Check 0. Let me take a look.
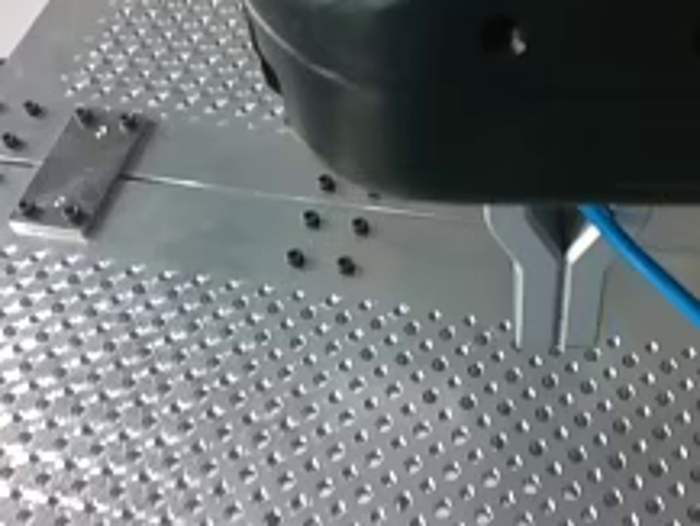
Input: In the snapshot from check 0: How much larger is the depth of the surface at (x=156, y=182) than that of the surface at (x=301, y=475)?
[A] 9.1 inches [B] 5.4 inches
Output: B
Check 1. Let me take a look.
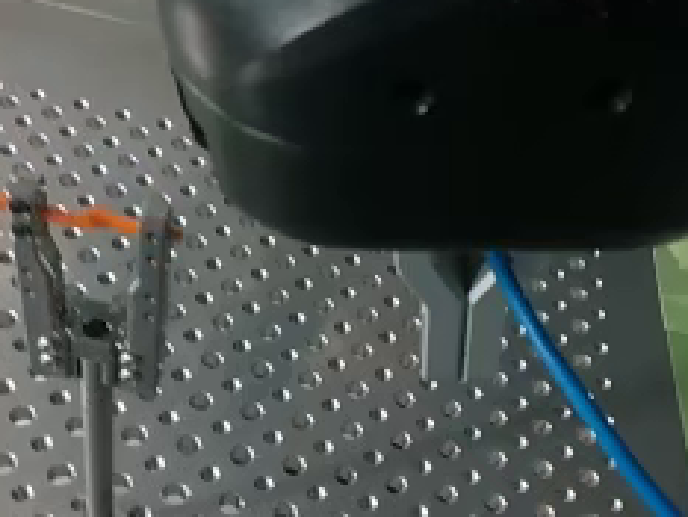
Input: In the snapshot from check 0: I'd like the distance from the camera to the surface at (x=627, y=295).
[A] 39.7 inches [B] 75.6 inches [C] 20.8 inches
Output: C
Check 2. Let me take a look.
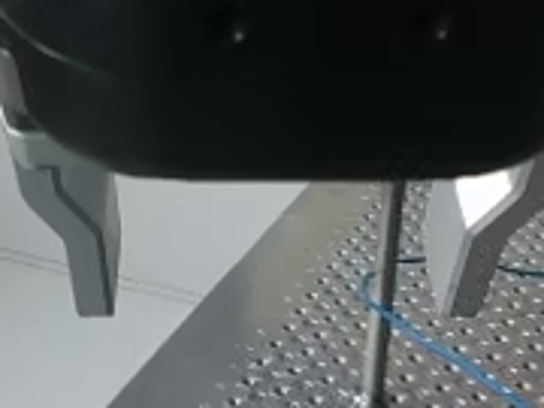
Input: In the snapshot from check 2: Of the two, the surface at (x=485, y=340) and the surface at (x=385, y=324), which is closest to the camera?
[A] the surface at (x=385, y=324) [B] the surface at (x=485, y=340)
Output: A
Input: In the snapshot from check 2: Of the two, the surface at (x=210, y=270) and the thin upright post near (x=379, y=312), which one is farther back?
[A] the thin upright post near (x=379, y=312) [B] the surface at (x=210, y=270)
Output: B
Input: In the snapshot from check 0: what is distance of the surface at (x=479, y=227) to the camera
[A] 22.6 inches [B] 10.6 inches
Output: A
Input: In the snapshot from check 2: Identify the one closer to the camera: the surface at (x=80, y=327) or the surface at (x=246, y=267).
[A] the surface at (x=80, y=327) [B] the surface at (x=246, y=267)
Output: B
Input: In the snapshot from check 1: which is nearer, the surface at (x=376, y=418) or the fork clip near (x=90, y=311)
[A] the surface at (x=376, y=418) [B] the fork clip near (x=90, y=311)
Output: B
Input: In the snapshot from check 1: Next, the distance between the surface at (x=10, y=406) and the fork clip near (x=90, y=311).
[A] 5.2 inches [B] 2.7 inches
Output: A
